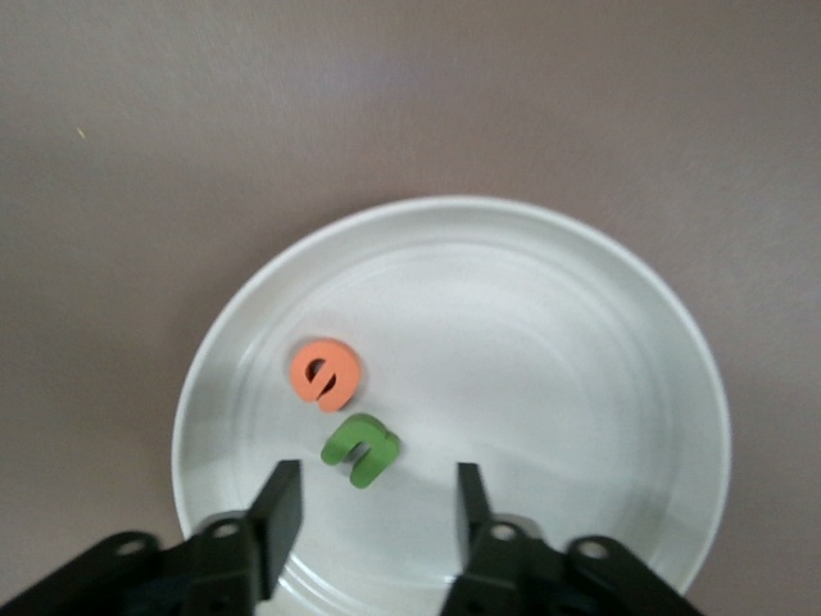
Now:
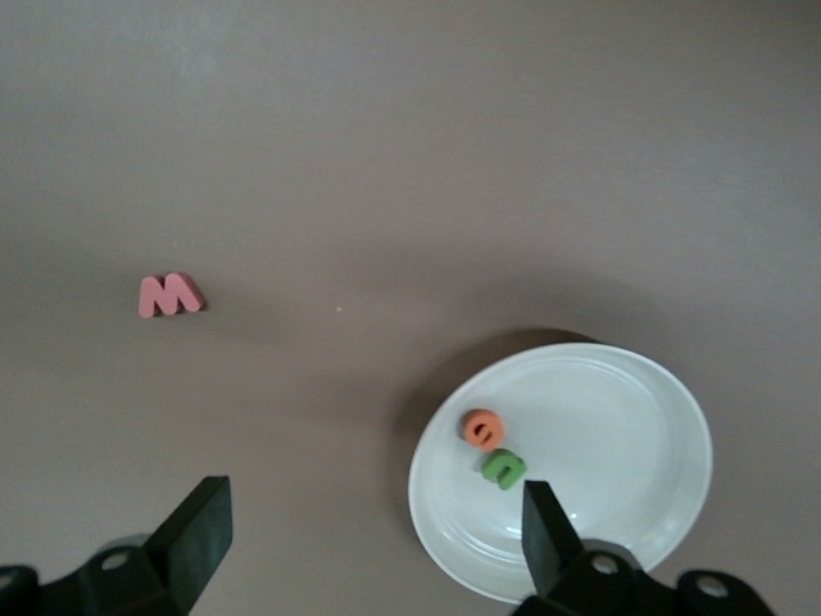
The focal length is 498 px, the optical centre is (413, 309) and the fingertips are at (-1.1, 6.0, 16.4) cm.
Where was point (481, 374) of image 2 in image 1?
[296, 246]
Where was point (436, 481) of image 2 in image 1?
[250, 471]
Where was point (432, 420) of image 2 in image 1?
[216, 326]
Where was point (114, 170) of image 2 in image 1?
out of view
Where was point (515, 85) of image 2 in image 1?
out of view
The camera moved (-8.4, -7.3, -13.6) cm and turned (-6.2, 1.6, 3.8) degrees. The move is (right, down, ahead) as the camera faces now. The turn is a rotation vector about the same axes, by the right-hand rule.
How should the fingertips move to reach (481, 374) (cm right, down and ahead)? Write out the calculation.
Match in image 1: (296, 246)
Lens distortion: small
Without the rotation = (296, 246) rotated by (6.2, -1.6, -3.8) degrees = (273, 198)
Shift in x = 273 − 481 = -208 px
Pixels from centre = 273 − 413 = -140 px
Depth = (focal length × move right − pixels from centre × move ahead) / shift = (498 × (-8.4) − (-140) × (-13.6)) / (-208) = (-4183.2 − 1904) / (-208) = -6087.2 / (-208) = 29.3 cm
Right of the camera = (x − centre x) × depth / focal length = (481 − 413) × 29.3 / 498 = 4.0 cm
Down from the camera = (y − centre y) × depth / focal length = (374 − 309) × 29.3 / 498 = 3.8 cm
Offset = (right, down, depth) − fingertips = (4.0, 3.8, 29.3) − (-1.1, 6.0, 16.4) = (5.1, -2.2, 12.9) cm
Between the fingers? no
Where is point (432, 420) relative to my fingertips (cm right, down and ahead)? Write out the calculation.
Match in image 1: (216, 326)
Lens distortion: small
Without the rotation = (216, 326) rotated by (6.2, -1.6, -3.8) degrees = (199, 286)
Shift in x = 199 − 432 = -233 px
Pixels from centre = 199 − 413 = -214 px
Depth = (focal length × move right − pixels from centre × move ahead) / shift = (498 × (-8.4) − (-214) × (-13.6)) / (-233) = (-4183.2 − 2910.4) / (-233) = -7093.6 / (-233) = 30.4 cm
Right of the camera = (x − centre x) × depth / focal length = (432 − 413) × 30.4 / 498 = 1.2 cm
Down from the camera = (y − centre y) × depth / focal length = (420 − 309) × 30.4 / 498 = 6.8 cm
Offset = (right, down, depth) − fingertips = (1.2, 6.8, 30.4) − (-1.1, 6.0, 16.4) = (2.3, 0.8, 14.0) cm
Between the fingers? no
